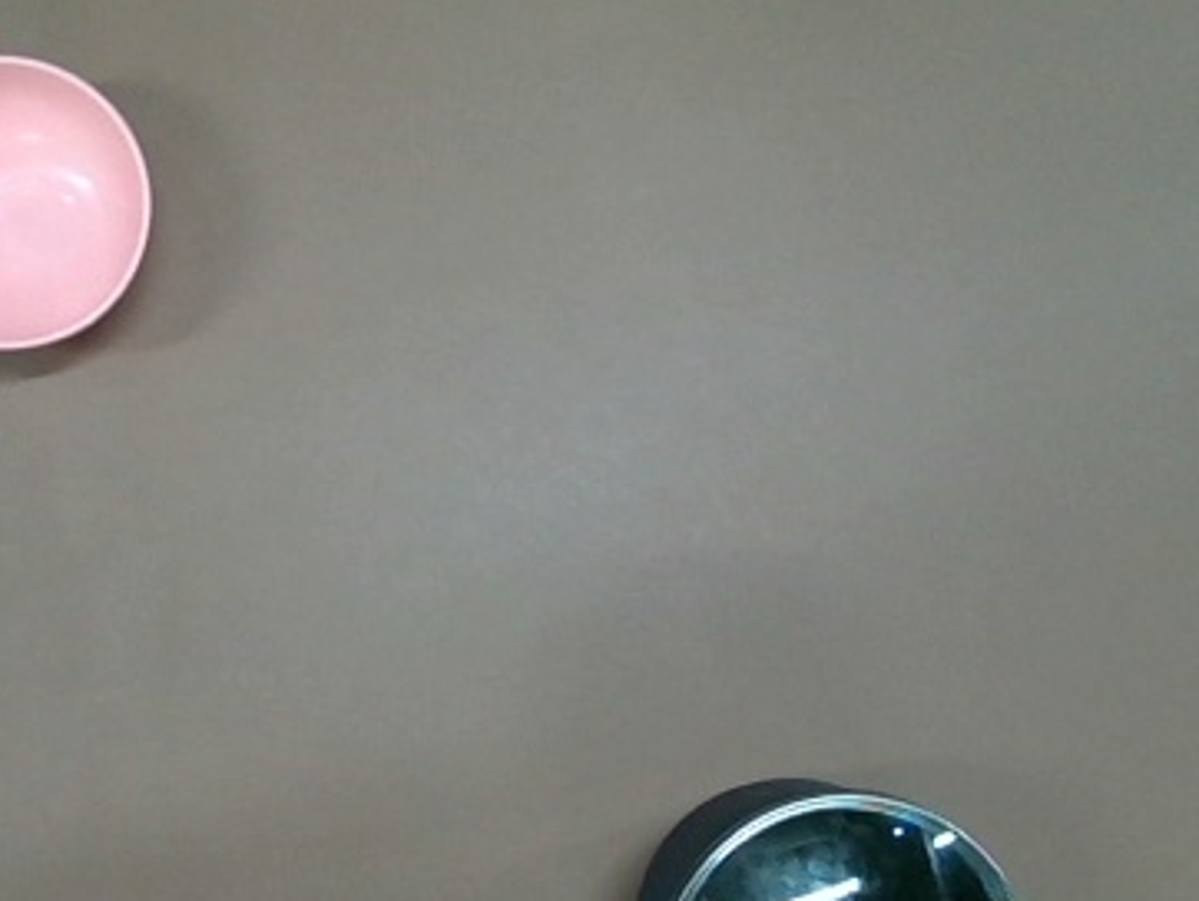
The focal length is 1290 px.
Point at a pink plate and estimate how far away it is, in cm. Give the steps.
Pixel: (1, 170)
Edge pixels: (3, 57), (3, 349)
Size in pixels = 349 - 57 = 292 px
Real size ≈ 13.7 cm
Depth = focal length · real size / size in pixels = 1290 · 13.7 / 292 = 60.5 cm
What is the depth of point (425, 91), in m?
0.644
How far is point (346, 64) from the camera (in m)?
0.643
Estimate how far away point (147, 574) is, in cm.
64.9
